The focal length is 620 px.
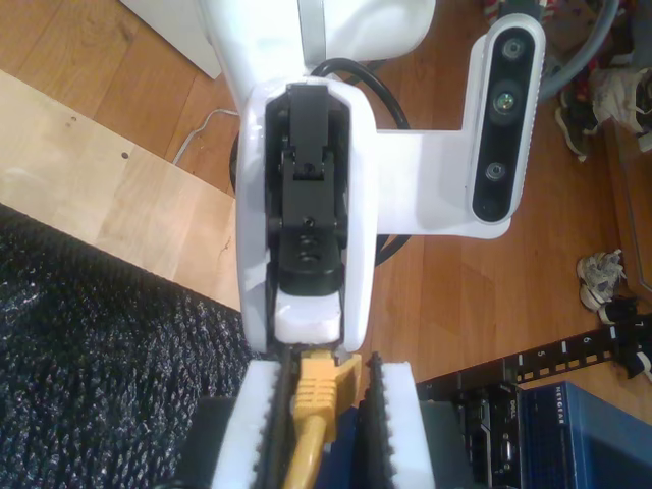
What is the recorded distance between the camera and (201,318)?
0.563 m

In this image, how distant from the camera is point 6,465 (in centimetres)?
43.0

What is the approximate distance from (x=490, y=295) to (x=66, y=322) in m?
1.983

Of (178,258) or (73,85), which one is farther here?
(73,85)

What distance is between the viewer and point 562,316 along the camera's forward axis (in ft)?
8.461

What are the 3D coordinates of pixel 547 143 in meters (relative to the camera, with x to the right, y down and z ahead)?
(1.043, -0.485, 3.042)

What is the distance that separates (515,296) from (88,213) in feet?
6.668

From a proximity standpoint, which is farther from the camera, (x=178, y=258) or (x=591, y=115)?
(x=591, y=115)

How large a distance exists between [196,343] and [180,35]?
1.390m

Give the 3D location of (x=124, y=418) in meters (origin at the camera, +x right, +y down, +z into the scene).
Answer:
(-0.165, 0.138, 0.493)

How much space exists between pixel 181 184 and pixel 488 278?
1.791 metres

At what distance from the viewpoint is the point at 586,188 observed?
3140 mm

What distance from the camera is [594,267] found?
108.80 inches

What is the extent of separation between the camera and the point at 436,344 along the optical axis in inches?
79.25

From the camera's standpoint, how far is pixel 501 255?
96.48 inches

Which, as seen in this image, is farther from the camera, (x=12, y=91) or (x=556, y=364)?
(x=12, y=91)

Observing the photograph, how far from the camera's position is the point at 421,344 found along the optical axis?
1966 millimetres
